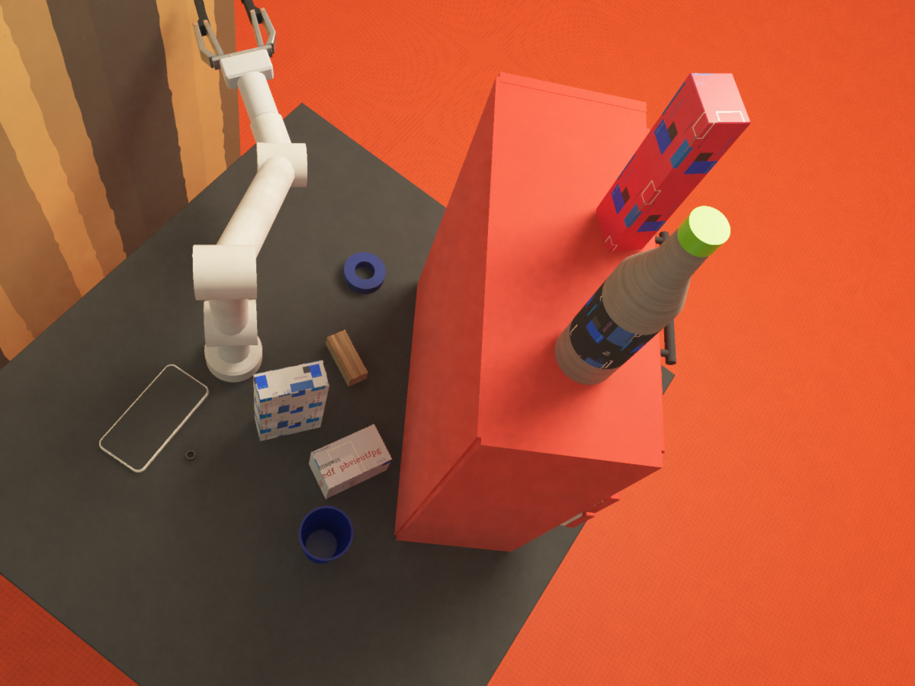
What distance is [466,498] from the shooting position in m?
0.865

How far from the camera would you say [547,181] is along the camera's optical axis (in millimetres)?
811

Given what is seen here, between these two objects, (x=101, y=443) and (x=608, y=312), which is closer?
(x=608, y=312)

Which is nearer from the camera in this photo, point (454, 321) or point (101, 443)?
point (454, 321)

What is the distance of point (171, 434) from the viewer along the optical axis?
3.617ft

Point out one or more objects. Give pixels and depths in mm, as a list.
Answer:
- bottle (638,299): 596 mm

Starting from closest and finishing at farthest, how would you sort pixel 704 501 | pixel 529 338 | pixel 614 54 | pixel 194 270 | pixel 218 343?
pixel 529 338 < pixel 194 270 < pixel 218 343 < pixel 704 501 < pixel 614 54

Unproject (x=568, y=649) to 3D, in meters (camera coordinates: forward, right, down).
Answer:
(2.039, 0.284, 0.783)

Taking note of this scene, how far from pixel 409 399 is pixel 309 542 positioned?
0.246 metres

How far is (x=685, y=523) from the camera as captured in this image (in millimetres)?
2246

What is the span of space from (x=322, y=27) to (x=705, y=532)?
2.002 metres

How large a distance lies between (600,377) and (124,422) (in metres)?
0.702

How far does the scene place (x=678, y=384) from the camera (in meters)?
2.418

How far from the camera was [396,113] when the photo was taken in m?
2.585

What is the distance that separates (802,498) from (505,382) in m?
1.960

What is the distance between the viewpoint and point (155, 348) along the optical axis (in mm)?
1153

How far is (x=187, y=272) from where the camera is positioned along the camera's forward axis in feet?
3.968

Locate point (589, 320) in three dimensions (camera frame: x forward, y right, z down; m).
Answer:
(0.657, 0.109, -0.019)
